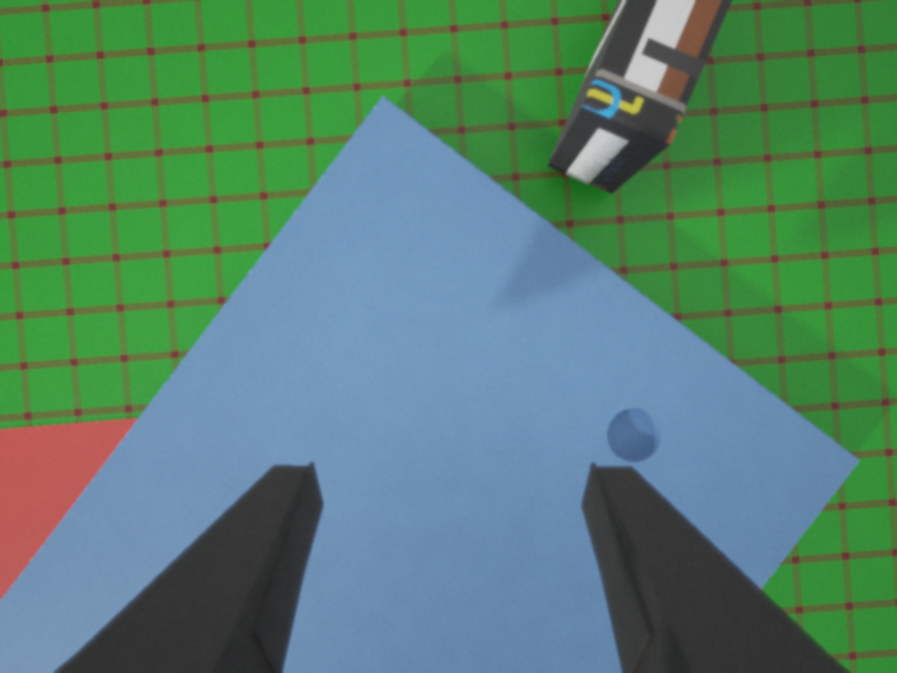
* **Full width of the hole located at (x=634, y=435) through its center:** 0.5 inches
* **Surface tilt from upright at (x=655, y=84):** 90°
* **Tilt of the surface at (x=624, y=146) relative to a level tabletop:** 90°
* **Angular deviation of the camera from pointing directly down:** 0°
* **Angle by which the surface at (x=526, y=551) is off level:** 0°
